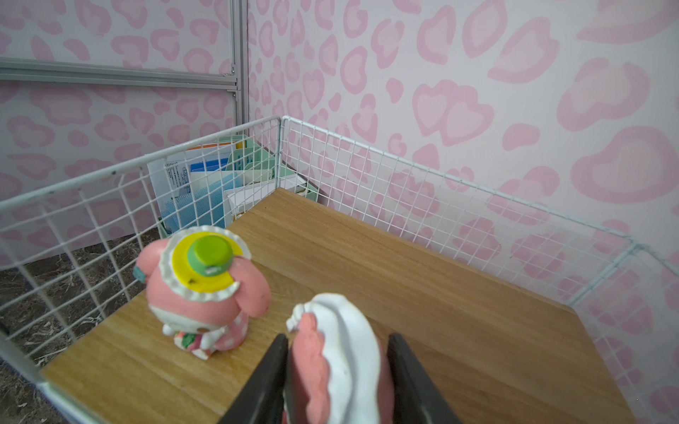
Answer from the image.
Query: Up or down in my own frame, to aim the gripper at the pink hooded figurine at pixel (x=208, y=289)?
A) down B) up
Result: B) up
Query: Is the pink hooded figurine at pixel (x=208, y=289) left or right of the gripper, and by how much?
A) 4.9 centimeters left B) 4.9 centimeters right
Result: A) 4.9 centimeters left
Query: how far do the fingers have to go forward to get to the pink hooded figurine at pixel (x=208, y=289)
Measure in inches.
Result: 0.2 inches.
